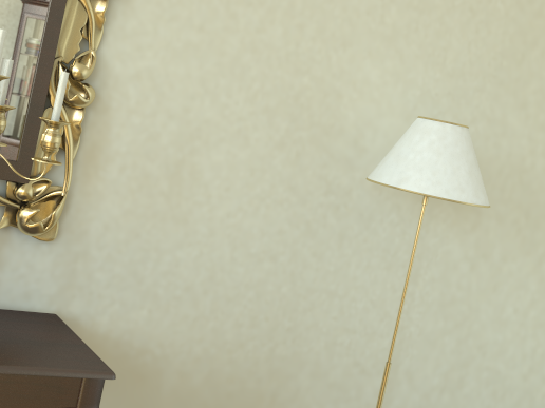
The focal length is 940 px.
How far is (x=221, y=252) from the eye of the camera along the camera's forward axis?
2988 mm

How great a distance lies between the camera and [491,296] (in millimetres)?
3623

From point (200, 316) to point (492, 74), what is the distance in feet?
4.52

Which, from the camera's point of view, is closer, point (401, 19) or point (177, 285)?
point (177, 285)

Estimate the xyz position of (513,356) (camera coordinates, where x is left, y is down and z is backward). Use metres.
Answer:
(-0.92, 0.58, -3.74)

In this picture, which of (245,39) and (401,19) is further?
(401,19)

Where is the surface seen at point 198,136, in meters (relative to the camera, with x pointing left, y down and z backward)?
(0.23, -0.21, -2.86)

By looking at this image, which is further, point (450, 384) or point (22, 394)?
point (450, 384)

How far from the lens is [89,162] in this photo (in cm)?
270

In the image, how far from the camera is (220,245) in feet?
9.78

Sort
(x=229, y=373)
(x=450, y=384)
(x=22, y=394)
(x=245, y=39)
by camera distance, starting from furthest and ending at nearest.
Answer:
(x=450, y=384), (x=229, y=373), (x=245, y=39), (x=22, y=394)

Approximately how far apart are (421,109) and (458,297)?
0.74 meters

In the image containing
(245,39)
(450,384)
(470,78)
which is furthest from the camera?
(450,384)

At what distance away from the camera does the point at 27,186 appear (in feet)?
8.39

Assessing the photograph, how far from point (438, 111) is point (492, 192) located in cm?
41

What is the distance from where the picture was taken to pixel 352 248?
3.25m

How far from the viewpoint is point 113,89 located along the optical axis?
269 cm

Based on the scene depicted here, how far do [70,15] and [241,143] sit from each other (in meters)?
0.70

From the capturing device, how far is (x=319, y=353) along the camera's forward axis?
129 inches

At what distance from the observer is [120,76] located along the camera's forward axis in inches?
106

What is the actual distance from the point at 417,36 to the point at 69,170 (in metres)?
1.31

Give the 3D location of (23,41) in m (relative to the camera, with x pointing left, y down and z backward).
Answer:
(0.68, -0.44, -2.48)

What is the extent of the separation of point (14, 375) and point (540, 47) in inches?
90.3
